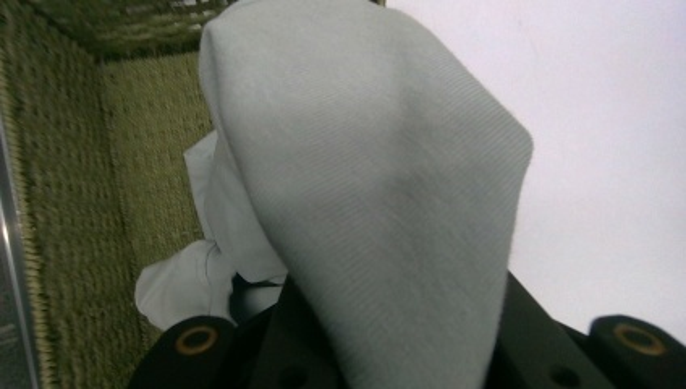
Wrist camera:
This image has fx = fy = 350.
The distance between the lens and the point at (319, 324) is 7 centimeters.
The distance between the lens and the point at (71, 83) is 29 centimeters.
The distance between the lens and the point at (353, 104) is 7 centimeters.
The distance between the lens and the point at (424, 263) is 6 centimeters.
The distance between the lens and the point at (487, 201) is 6 centimeters.
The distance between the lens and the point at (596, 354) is 6 centimeters.
